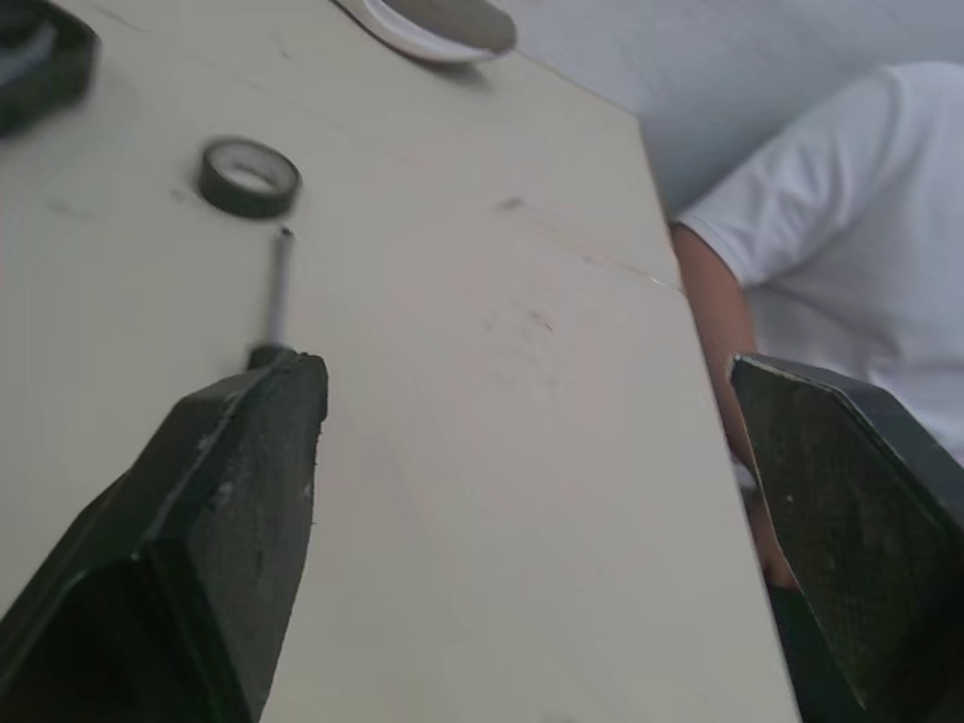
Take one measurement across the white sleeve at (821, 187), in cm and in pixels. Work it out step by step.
Real size ≈ 12.7 cm
Edge pixels: (779, 136), (850, 221)
Size in the image = √((850 − 779)² + (221 − 136)²) = 111 px
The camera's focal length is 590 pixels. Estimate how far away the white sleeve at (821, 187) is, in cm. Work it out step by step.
Distance from the camera = focal length × real size / size in the image = 590 × 12.7 / 111 = 67.5 cm
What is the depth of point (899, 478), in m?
0.060
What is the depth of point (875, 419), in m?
0.066
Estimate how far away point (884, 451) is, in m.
0.062
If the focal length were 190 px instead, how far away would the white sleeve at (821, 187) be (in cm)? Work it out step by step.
Distance from the camera = focal length × real size / size in the image = 190 × 12.7 / 111 = 21.7 cm
